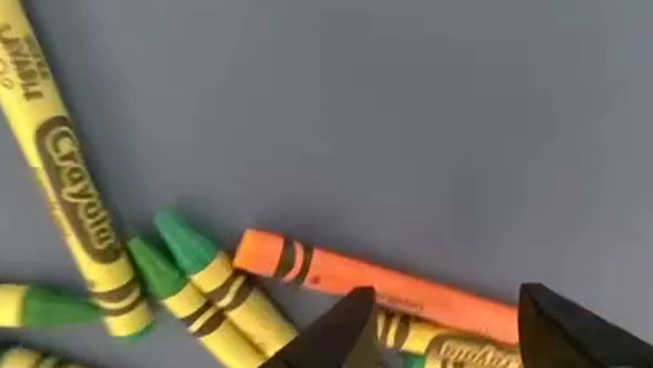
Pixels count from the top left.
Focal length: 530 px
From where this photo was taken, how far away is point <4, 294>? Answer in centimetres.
11.1 cm

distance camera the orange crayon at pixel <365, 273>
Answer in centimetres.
10.9 cm

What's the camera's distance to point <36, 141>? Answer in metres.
0.099 m

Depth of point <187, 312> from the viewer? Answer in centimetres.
11.2 cm

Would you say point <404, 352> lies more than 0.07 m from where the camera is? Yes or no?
yes

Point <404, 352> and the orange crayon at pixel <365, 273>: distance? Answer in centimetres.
2.5 cm

